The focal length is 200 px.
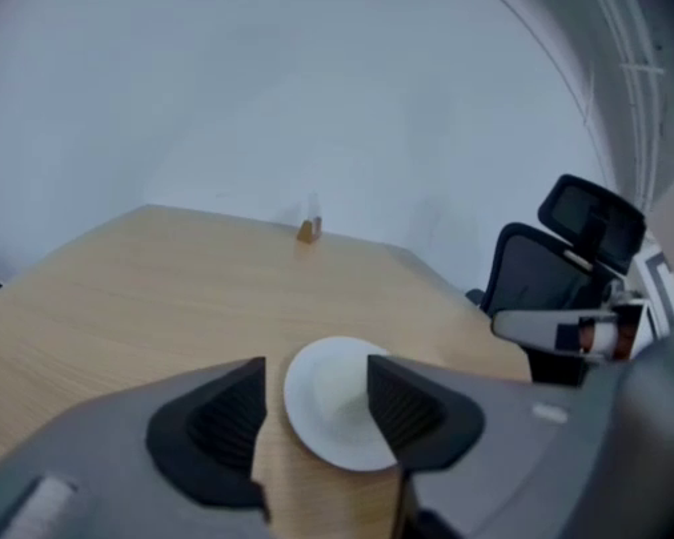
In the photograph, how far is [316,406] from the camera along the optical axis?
0.174 m

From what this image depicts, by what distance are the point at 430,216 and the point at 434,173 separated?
16.3cm

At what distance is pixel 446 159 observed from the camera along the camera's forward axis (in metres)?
0.660

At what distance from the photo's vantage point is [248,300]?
0.276m

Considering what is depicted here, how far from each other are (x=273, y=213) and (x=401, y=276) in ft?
1.384

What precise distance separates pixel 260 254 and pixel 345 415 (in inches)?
13.24

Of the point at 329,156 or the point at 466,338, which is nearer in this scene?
the point at 466,338

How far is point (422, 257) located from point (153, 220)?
95.4cm

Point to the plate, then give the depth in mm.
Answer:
[333, 403], 184 mm

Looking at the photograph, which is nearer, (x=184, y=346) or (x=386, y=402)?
(x=386, y=402)

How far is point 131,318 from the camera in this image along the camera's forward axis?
16.6cm

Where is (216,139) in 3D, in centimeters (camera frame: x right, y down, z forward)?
(-33.2, -37.5, 44.3)

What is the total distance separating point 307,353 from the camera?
0.706 ft

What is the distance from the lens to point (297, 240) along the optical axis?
0.537 m

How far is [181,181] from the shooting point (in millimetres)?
464

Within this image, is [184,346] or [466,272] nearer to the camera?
[184,346]

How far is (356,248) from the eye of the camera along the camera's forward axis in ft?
2.037

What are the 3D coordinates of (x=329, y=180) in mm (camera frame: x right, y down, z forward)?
(-18, -278, 594)
